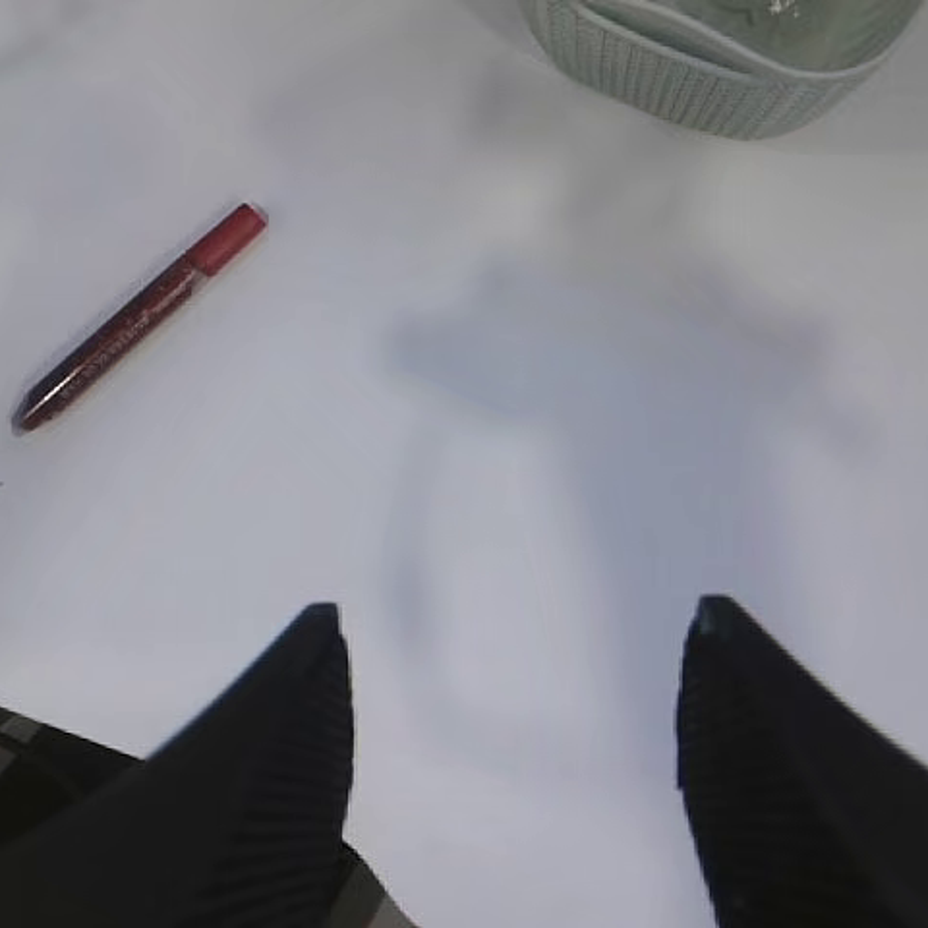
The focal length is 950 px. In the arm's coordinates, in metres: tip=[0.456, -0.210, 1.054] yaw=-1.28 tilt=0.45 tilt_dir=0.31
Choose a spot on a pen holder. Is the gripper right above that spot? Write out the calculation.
Pen holder: pixel (667, 58)
Spot straight below the gripper: (504, 506)
Gap right in the image ≈ 0.058 m
Gap up in the image ≈ 0.159 m
Image right, in the arm's axes = (cos(yaw), sin(yaw)) = (cos(-1.28), sin(-1.28)) = (0.287, -0.958)
Image up, in the arm's axes = (-sin(yaw), cos(yaw)) = (0.958, 0.287)
Move = gap right × image right + gap up × image up = 0.058 × (0.287, -0.958) + 0.159 × (0.958, 0.287) = (0.169, -0.010) m
New position = tip + move = (0.456, -0.210) + (0.169, -0.010) = (0.625, -0.220) m
Length of the move = √(0.169² + (-0.010)²) = 0.169 m
Lined up (within 0.02 m)? 0.169 ≥ 0.02, so no
